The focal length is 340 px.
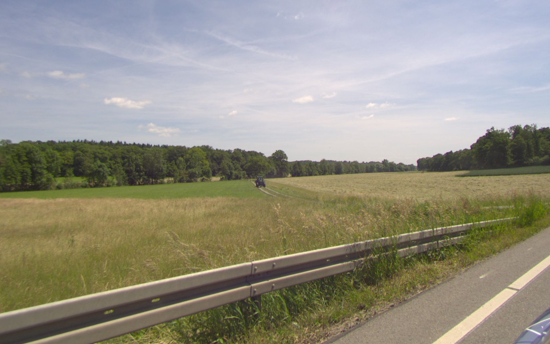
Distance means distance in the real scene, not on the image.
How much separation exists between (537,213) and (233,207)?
23.6 meters

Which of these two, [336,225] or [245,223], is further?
[245,223]

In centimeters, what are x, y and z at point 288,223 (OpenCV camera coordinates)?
(85, 310, 2168)

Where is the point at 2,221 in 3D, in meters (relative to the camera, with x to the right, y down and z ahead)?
(-21.11, 3.71, 25.88)

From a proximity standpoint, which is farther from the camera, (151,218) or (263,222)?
(151,218)

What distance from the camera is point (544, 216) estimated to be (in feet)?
28.9

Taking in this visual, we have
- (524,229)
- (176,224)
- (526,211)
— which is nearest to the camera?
(524,229)

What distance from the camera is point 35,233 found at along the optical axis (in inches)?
832

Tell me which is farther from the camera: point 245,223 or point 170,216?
point 170,216

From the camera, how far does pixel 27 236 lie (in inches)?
815

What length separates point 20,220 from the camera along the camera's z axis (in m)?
27.2

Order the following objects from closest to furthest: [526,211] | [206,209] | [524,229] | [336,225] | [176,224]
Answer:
[524,229] → [526,211] → [336,225] → [176,224] → [206,209]

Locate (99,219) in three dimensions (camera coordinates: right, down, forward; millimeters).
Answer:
(-13660, 3523, 26266)

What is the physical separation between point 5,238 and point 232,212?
14.3m

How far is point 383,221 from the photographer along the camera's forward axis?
18607 mm

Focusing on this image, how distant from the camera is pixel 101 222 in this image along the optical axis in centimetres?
2591

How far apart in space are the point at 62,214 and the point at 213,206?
12986 mm

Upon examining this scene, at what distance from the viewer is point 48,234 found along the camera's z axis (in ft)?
69.6

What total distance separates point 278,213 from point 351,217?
873 cm

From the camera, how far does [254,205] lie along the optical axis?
32.2m

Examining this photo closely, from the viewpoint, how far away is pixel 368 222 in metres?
17.4

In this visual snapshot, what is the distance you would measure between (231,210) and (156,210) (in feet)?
25.9

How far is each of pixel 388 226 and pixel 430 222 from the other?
2.61 meters
